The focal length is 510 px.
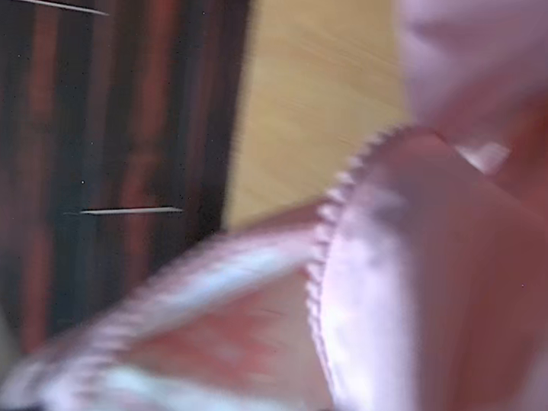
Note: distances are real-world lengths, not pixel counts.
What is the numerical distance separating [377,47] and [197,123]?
34.6 cm

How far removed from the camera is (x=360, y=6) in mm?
424

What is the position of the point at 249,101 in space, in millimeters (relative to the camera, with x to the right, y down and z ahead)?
(-25, -119, 614)

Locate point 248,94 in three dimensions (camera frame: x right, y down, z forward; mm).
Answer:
(-27, -129, 618)

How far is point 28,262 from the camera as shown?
662mm

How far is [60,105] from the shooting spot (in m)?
0.613

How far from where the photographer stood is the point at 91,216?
0.677 m

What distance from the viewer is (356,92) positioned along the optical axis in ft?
1.416

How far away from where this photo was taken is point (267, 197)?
1.899ft

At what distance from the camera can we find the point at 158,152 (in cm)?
68.7

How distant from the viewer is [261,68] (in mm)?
588

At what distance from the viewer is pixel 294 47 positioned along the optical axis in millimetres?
522

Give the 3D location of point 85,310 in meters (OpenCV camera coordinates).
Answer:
(-0.236, 0.122, 0.717)
